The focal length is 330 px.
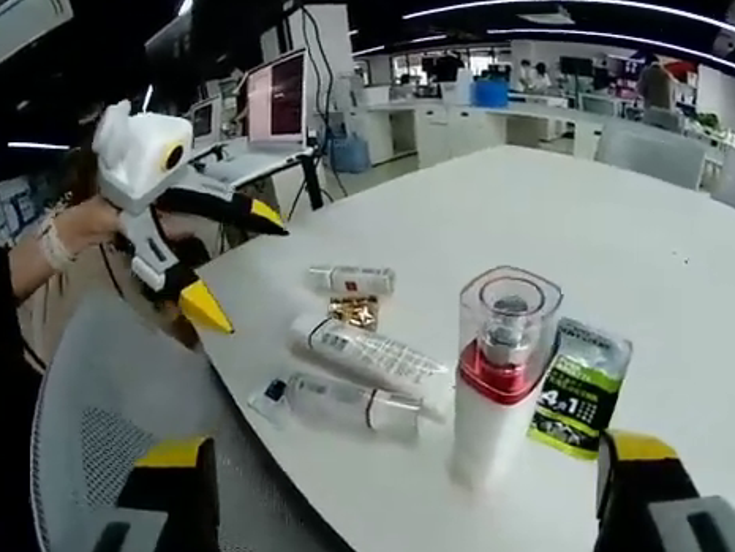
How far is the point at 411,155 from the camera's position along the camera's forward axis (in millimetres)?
3929

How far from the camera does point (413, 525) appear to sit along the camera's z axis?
0.597 feet

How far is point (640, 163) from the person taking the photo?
808 mm

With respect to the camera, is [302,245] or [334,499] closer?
[334,499]

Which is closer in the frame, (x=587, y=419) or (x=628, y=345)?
(x=587, y=419)

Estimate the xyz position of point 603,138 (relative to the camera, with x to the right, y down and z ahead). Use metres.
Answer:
(0.850, -0.532, 0.930)

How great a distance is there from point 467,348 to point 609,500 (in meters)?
0.096

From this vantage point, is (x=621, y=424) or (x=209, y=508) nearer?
(x=209, y=508)

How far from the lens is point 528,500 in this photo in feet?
0.578

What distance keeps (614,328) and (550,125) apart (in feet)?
15.054

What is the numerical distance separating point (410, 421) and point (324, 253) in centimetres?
35.5

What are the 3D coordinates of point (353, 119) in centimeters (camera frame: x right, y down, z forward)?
(-20.5, -183.6, 361.3)

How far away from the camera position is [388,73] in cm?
500.8

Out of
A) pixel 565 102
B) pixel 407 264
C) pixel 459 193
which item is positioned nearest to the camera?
pixel 407 264

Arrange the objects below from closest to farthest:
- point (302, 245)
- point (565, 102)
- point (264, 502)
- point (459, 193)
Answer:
1. point (264, 502)
2. point (302, 245)
3. point (459, 193)
4. point (565, 102)

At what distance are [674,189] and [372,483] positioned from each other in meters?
1.059

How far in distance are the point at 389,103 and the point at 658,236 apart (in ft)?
11.763

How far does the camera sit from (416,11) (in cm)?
421.0

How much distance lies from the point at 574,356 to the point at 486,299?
21.9cm

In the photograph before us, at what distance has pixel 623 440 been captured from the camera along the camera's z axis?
72mm

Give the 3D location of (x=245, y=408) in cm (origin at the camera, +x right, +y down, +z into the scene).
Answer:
(-12.4, 12.9, 29.7)

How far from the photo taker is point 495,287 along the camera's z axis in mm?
134

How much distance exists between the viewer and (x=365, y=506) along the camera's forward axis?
0.660 feet
